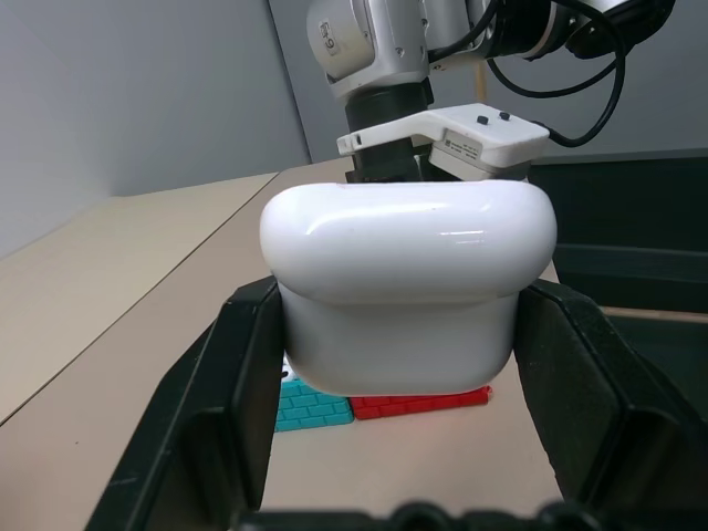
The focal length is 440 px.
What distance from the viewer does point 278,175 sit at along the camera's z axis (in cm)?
70.0

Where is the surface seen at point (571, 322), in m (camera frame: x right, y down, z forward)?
(0.036, 0.009, 0.072)

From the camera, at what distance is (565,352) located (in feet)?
0.235

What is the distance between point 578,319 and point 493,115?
0.152 meters

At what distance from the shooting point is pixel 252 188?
2.180 feet

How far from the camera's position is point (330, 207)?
0.249ft

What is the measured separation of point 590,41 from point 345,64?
0.188 metres

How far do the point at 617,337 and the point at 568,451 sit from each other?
2.1 cm

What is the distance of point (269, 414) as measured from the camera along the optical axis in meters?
0.079

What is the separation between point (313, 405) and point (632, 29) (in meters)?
0.312

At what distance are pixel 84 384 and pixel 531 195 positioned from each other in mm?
342

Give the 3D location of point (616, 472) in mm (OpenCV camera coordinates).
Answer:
(39, 30, 63)

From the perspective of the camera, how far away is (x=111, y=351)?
0.343 meters

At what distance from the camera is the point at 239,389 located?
0.063 metres

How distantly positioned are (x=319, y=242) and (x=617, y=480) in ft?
0.191

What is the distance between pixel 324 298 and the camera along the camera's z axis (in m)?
0.079

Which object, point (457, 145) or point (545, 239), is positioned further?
point (457, 145)

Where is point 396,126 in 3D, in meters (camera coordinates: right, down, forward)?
(0.020, -0.065, 0.203)

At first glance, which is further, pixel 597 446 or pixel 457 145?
pixel 457 145

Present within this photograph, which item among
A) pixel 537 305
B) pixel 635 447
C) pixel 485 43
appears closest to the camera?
pixel 635 447

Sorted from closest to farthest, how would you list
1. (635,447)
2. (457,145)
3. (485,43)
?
(635,447), (457,145), (485,43)

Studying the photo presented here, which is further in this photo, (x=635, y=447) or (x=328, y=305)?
(x=328, y=305)

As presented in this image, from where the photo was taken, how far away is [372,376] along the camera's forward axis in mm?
91
